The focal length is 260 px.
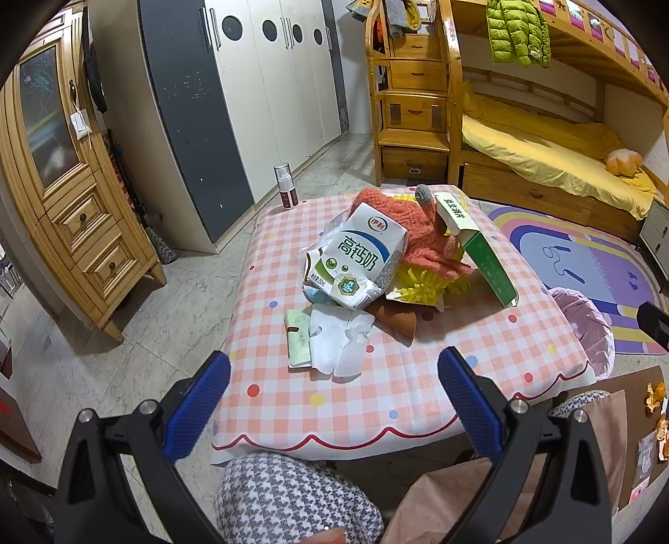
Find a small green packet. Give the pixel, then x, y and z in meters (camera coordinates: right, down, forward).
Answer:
[298,341], at (-0.039, 0.065, 0.280)

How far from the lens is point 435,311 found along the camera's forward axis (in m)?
0.297

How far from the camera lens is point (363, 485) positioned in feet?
1.566

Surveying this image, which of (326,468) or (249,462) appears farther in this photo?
(326,468)

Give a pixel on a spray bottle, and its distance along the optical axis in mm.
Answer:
(285,186), 493 mm

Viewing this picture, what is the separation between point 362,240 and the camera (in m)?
0.279

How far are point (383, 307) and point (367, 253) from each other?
0.209 ft

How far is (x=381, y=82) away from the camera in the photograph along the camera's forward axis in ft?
6.144

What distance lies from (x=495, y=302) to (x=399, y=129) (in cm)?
156.3

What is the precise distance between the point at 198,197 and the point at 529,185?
1.712 m

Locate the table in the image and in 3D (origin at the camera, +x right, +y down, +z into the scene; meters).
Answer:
[418,402], at (0.083, 0.116, 0.223)

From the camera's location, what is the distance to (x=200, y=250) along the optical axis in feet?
3.997

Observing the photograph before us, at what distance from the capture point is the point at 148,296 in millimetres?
1056

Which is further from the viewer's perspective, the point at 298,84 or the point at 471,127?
the point at 298,84

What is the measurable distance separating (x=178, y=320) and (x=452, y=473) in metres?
1.062

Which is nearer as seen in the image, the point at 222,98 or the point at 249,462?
the point at 249,462

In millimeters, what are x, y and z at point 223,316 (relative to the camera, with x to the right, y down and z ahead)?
(-419, 127, 916)

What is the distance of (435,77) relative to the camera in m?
1.347

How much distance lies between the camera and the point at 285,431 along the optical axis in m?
0.218

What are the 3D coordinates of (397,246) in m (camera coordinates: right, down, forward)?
(0.067, -0.038, 0.262)
